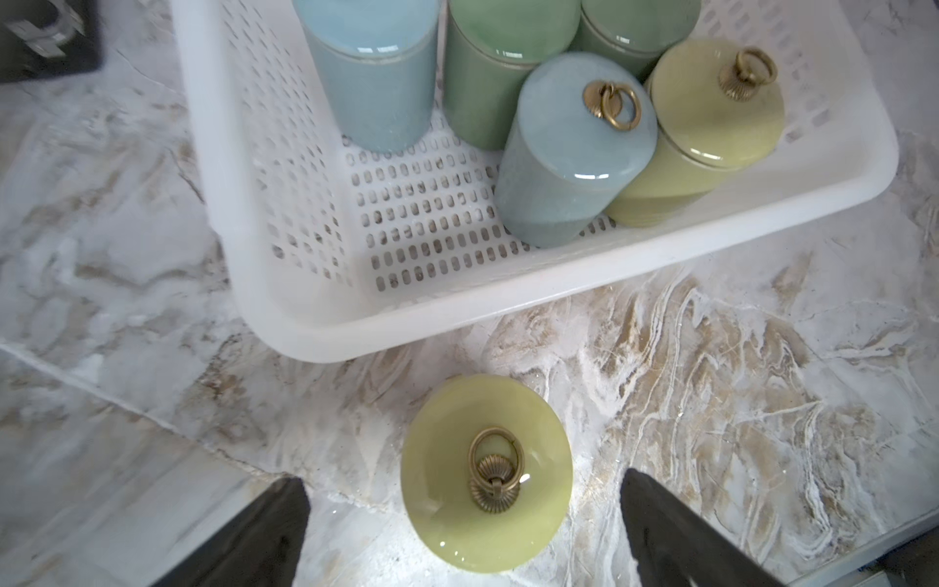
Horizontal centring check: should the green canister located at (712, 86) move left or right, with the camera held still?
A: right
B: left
B
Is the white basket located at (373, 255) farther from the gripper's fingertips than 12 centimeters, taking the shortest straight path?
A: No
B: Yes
B
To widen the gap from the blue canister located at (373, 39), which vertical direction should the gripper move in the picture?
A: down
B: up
A
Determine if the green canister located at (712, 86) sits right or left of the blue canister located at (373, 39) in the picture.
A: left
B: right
B
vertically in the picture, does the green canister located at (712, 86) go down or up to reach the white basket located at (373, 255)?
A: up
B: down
B
